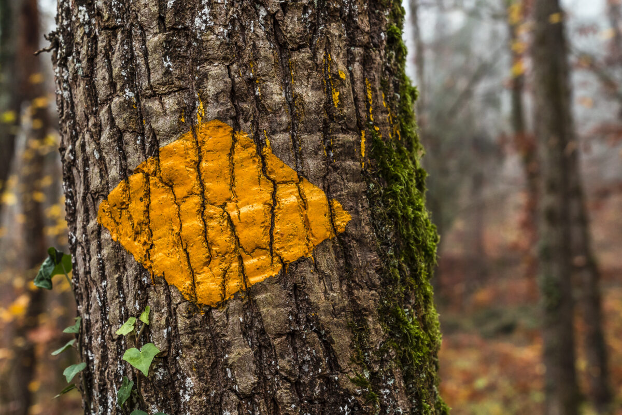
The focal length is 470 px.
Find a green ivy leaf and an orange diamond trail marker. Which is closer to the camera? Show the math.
Green ivy leaf: at (52, 267), depth ≈ 43.5 cm
Orange diamond trail marker: at (217, 213), depth ≈ 33.8 cm
Depths: 33.8 < 43.5
Closer: orange diamond trail marker
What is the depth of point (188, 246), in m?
0.340
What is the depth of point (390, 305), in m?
0.363
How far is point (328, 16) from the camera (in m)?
0.357
